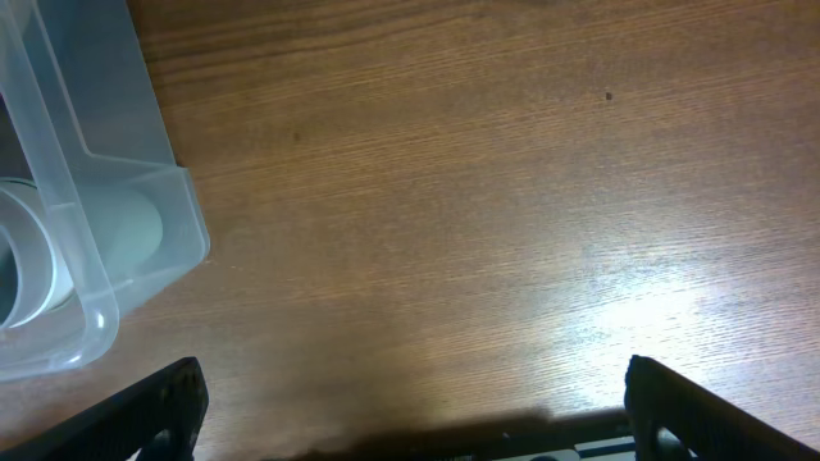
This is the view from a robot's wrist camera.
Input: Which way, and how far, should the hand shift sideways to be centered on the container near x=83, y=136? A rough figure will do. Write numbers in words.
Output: Left: twenty-four centimetres
